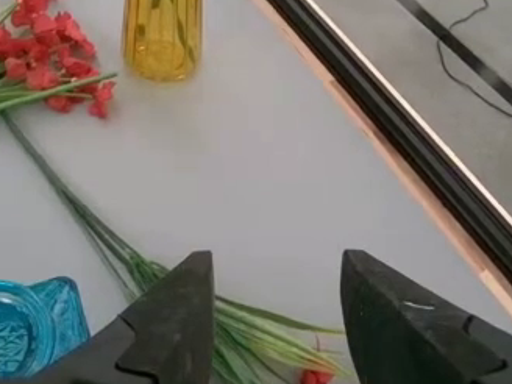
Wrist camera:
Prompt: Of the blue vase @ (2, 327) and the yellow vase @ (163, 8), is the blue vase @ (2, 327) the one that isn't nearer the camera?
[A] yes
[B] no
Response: [B]

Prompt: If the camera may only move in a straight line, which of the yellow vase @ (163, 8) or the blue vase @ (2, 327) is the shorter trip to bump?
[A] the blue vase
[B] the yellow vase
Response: [A]

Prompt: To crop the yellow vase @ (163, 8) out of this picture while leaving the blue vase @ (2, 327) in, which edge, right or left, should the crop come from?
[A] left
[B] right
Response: [B]

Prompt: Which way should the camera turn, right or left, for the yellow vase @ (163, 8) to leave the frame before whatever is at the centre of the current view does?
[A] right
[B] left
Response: [A]

